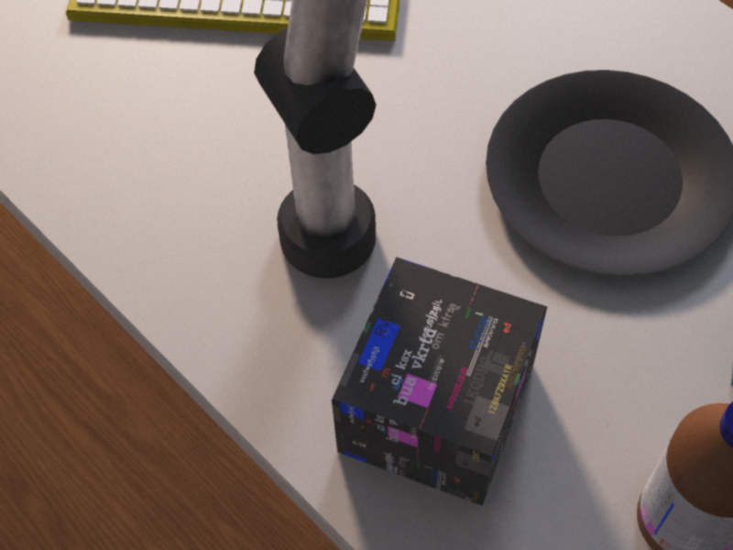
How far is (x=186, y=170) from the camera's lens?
0.963 metres

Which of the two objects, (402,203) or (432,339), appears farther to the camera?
(402,203)

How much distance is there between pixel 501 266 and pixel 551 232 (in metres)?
0.048

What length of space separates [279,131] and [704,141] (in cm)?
35.6

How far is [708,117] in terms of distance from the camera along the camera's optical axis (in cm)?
96.0

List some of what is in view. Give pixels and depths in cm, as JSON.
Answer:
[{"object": "box", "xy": [437, 379], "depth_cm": 75.8}]

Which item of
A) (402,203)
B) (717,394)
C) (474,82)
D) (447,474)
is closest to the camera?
(447,474)

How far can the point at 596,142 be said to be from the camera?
3.164ft

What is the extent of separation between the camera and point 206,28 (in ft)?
3.413

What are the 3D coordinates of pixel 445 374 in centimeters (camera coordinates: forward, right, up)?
(76.0, 5.3, -6.6)

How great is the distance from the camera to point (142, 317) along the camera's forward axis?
892 mm

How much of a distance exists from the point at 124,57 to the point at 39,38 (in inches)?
3.26

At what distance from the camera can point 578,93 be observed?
98.1 centimetres

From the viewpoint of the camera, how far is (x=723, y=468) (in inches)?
26.49

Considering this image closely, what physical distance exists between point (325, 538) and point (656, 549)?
966mm

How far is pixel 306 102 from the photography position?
72.8 centimetres

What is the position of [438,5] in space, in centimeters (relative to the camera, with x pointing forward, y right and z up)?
(105.2, 6.6, 24.7)

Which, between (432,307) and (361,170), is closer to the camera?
(432,307)
